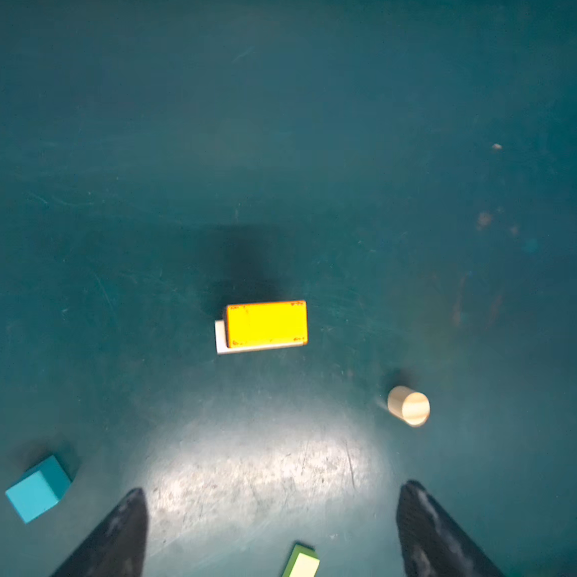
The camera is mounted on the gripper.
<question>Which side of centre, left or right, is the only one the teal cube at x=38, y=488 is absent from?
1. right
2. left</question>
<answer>1</answer>
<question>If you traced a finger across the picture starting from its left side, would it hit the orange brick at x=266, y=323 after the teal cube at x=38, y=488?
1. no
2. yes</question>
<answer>2</answer>
